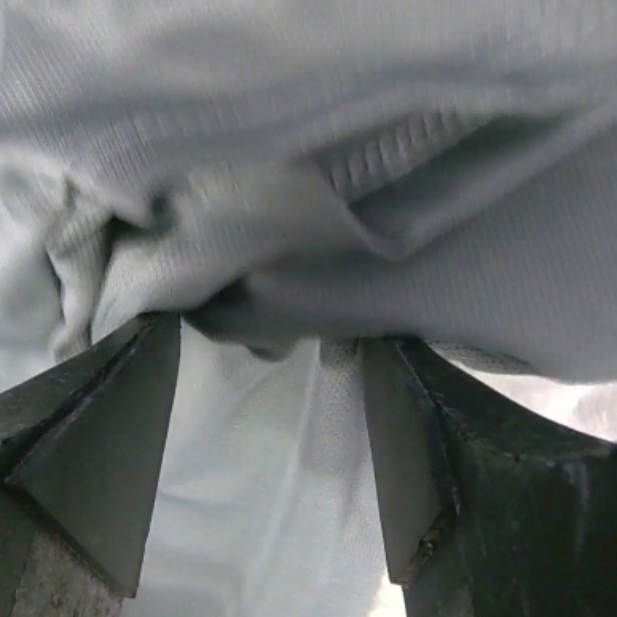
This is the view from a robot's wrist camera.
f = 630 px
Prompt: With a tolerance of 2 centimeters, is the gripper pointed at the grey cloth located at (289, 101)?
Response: no

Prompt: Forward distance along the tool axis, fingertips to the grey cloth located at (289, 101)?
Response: 0.020 meters

